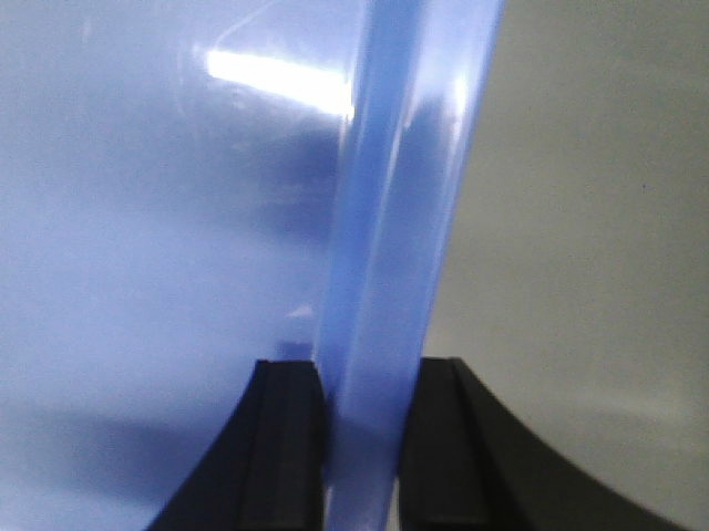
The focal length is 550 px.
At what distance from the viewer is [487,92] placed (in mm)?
328

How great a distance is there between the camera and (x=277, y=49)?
142 mm

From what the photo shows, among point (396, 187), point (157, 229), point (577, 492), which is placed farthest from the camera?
point (157, 229)

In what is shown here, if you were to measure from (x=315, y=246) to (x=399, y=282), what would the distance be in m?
0.054

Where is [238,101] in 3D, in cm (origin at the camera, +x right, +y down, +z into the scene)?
(-3.0, -3.8, 14.4)

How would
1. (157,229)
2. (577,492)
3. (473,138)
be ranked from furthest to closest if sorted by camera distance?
(473,138) > (157,229) > (577,492)

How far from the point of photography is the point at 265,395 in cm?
9.6

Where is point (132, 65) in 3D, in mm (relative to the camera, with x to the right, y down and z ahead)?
(-56, -46, 140)

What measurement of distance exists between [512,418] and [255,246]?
8.7cm

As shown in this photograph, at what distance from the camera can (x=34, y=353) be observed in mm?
155

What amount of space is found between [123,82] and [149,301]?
58 millimetres

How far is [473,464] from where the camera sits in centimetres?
8.1

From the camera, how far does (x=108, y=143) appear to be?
5.65 inches

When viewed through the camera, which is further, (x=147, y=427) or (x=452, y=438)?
(x=147, y=427)

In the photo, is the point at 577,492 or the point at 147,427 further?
the point at 147,427

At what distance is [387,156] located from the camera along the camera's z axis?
0.115 meters

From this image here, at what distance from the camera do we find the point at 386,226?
4.09 inches

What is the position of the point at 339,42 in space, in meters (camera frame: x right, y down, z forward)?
(-0.004, -0.053, 0.142)

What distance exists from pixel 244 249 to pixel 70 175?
1.90 inches

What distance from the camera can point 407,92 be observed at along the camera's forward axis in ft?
0.343

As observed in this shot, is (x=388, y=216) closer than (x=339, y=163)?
Yes

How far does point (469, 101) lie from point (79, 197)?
0.341 ft
